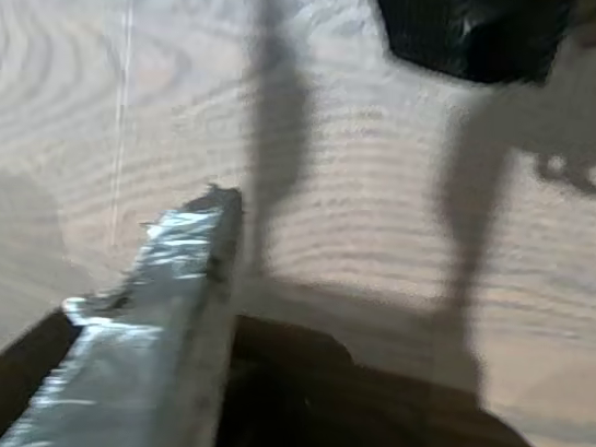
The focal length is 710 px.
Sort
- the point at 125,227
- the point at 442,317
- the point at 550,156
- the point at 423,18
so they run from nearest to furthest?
the point at 423,18 < the point at 550,156 < the point at 442,317 < the point at 125,227

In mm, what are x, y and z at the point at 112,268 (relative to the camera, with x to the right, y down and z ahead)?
(-102, 26, 408)

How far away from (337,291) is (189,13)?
144 millimetres

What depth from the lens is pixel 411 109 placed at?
0.29 metres

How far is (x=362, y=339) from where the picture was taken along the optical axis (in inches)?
14.16

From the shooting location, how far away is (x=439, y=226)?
31.1cm

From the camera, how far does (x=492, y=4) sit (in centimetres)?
14.3

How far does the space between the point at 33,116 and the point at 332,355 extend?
19.2 cm

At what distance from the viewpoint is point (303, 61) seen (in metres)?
0.30

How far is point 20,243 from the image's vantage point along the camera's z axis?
0.42 m

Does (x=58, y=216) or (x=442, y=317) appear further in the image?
(x=58, y=216)

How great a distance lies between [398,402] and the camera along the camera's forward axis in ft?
1.22

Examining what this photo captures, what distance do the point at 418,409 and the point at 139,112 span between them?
20.6cm

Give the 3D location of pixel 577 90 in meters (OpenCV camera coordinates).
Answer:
(0.107, -0.051, 0.261)

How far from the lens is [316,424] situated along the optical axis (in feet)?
1.32

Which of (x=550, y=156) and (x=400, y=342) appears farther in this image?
(x=400, y=342)

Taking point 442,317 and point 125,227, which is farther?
point 125,227

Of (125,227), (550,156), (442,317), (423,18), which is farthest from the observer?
(125,227)

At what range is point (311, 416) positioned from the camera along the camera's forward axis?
0.40 m

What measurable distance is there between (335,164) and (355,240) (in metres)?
0.04

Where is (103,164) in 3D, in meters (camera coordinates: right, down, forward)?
(-0.095, -0.029, 0.367)

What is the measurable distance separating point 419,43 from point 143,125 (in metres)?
0.22

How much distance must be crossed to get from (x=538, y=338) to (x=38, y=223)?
273 millimetres
